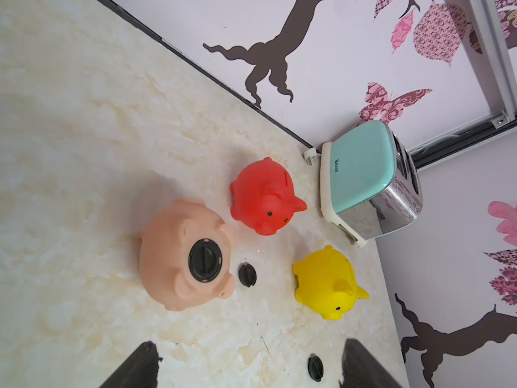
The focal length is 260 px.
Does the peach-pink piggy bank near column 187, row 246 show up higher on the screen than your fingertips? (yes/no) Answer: Yes
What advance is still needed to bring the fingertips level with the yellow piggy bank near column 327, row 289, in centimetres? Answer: 27.3 cm
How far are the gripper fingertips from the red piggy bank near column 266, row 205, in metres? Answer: 0.304 m
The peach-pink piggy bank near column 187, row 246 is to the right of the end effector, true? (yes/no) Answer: No
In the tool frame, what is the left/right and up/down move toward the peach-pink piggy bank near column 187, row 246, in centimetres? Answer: 6.2 cm to the left, 6.1 cm down
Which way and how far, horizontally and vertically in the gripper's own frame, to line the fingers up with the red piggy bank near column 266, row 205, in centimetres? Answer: 2.8 cm to the right, 8.2 cm down
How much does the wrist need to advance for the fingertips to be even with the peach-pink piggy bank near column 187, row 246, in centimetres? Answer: 15.8 cm
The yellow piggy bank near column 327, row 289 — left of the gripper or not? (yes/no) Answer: No
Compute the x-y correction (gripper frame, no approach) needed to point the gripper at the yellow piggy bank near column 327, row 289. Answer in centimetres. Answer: 13.6 cm to the right, 22.2 cm down
